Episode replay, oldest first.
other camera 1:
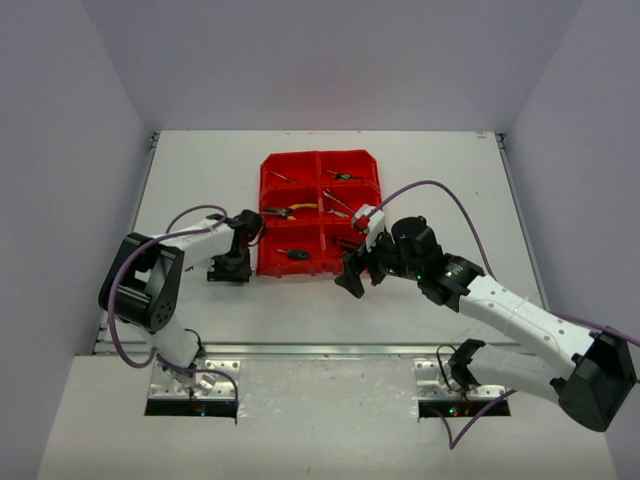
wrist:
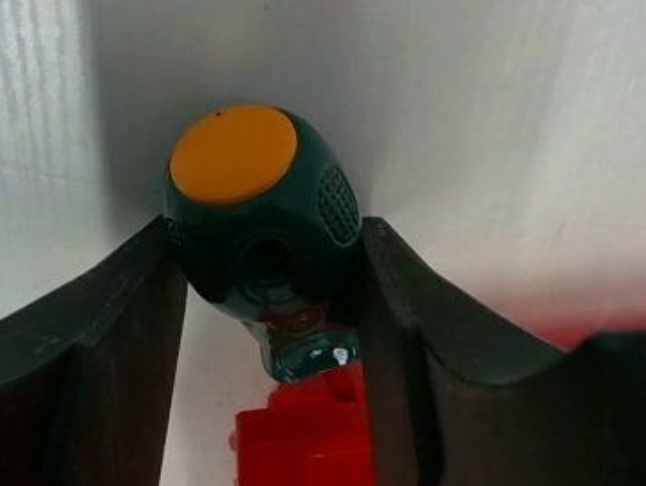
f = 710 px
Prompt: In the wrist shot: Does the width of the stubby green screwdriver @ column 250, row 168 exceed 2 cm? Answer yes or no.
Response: yes

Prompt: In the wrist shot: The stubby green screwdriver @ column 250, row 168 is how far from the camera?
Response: ~12.2 cm

